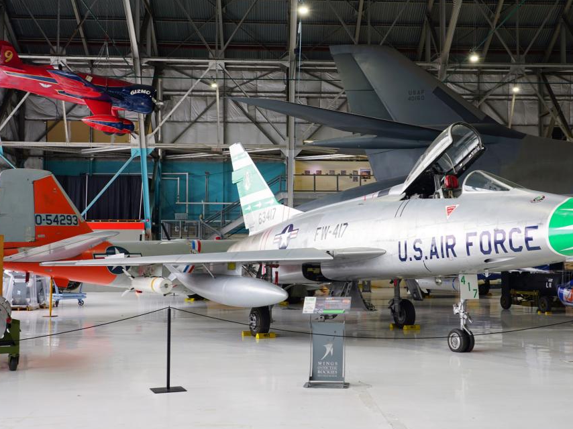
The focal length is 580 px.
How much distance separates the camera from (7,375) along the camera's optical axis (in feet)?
20.2

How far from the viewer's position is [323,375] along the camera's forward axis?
5.53 meters

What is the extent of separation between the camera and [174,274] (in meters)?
10.7

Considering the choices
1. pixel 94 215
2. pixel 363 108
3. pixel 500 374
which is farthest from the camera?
pixel 94 215

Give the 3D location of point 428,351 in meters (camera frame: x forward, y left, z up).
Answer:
(7.61, -1.86, -1.80)

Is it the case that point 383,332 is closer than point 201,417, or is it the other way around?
point 201,417

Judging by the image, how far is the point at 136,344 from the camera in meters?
8.58

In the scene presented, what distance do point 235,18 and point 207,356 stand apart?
1900 cm

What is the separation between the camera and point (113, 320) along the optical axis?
503 inches

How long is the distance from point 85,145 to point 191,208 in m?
9.07

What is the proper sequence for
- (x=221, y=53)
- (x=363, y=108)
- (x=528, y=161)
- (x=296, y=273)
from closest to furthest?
1. (x=296, y=273)
2. (x=528, y=161)
3. (x=363, y=108)
4. (x=221, y=53)

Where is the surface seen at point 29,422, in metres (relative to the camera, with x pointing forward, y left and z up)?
(4.24, 1.84, -1.49)

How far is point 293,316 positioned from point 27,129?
1961 cm

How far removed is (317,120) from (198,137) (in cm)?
1715

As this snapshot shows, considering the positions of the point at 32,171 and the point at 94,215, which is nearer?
the point at 32,171

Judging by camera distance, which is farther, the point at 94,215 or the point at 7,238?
the point at 94,215

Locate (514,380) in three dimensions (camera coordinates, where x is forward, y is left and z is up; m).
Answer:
(5.71, -2.25, -1.64)

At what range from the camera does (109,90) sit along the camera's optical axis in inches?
733

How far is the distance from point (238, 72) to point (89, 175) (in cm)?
1030

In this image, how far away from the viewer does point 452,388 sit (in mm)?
5322

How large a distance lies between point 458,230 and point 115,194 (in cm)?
2613

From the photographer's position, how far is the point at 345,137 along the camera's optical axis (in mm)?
11538

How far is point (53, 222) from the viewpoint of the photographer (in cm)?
1252
